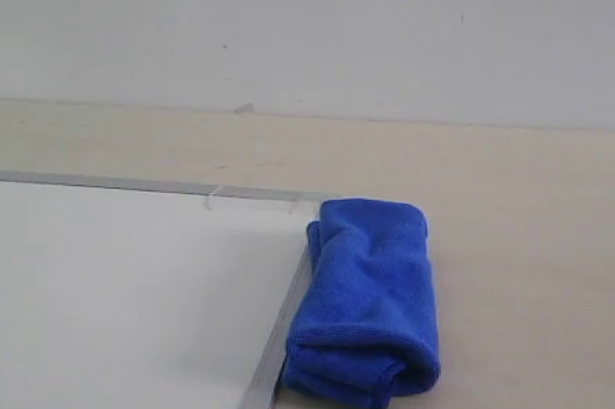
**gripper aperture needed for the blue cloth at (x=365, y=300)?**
My estimate is 74 mm.

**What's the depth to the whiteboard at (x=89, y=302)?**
426 mm from the camera.

